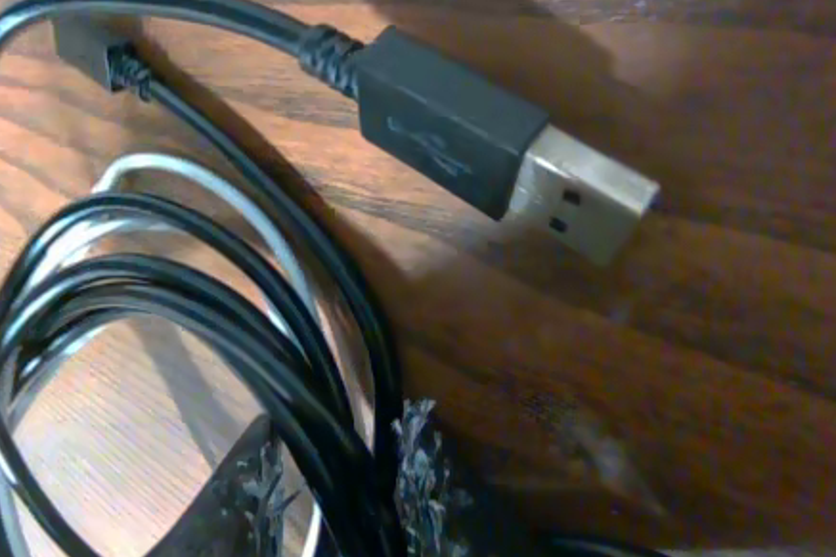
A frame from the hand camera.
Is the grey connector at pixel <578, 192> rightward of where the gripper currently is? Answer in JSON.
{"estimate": true}
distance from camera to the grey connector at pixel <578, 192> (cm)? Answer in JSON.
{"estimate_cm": 6.6}
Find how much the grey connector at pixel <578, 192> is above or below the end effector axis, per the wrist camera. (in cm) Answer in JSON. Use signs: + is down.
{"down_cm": -4.9}
